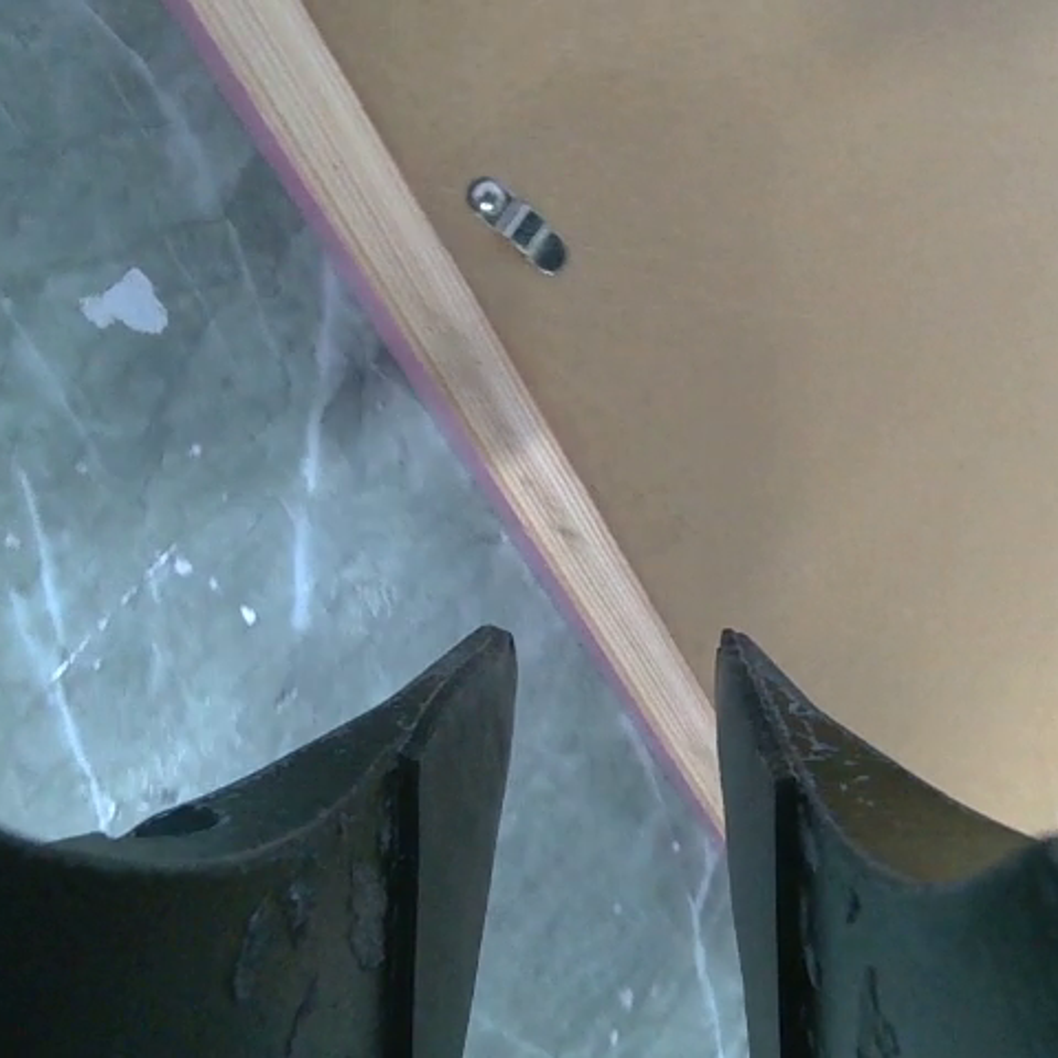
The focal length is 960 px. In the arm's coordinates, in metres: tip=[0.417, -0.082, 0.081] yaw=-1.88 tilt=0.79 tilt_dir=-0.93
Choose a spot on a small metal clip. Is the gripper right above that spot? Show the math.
Small metal clip: pixel (512, 219)
Spot straight below the gripper: (463, 539)
Gap right in the image ≈ 0.008 m
Gap up in the image ≈ 0.066 m
Image right, in the arm's axes = (cos(yaw), sin(yaw)) = (cos(-1.88), sin(-1.88)) = (-0.304, -0.953)
Image up, in the arm's axes = (-sin(yaw), cos(yaw)) = (0.953, -0.304)
Move = gap right × image right + gap up × image up = 0.008 × (-0.304, -0.953) + 0.066 × (0.953, -0.304) = (0.060, -0.028) m
Goal = tip + move = (0.417, -0.082) + (0.060, -0.028) = (0.477, -0.110) m
Distance to move = √(0.060² + (-0.028)²) = 0.066 m
Lined up (within 0.02 m)? 0.066 ≥ 0.02, so no
